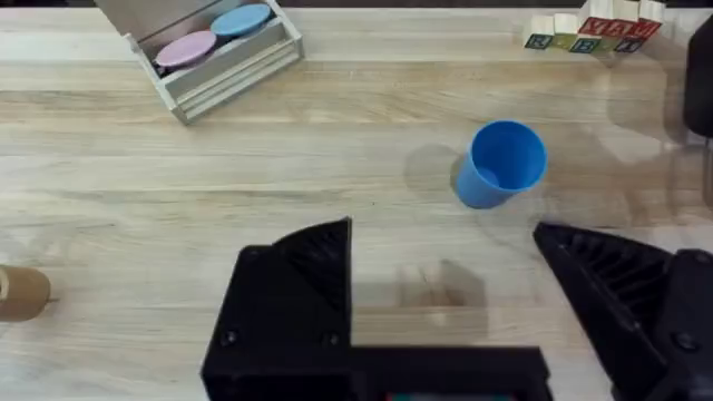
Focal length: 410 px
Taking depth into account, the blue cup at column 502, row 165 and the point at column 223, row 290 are 364 mm apart.
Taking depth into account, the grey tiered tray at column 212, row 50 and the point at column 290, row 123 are 162 mm apart.
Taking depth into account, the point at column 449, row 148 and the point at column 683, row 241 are 291 mm apart.
